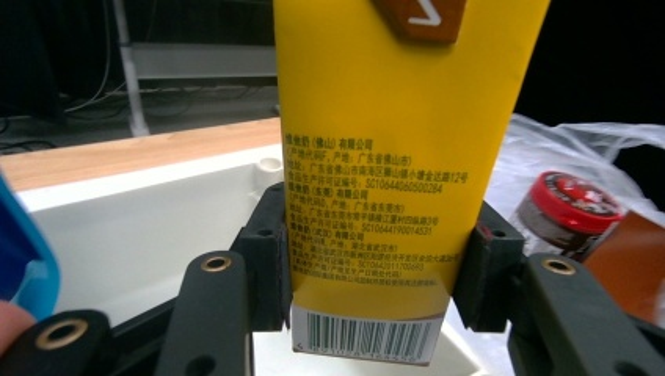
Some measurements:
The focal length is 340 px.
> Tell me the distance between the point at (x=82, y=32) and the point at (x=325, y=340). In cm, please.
188 cm
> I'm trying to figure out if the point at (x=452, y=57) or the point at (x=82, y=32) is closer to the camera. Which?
the point at (x=452, y=57)
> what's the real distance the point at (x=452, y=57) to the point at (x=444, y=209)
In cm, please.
3 cm
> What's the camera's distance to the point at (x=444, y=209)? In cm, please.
7 cm
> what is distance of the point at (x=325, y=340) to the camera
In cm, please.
9 cm
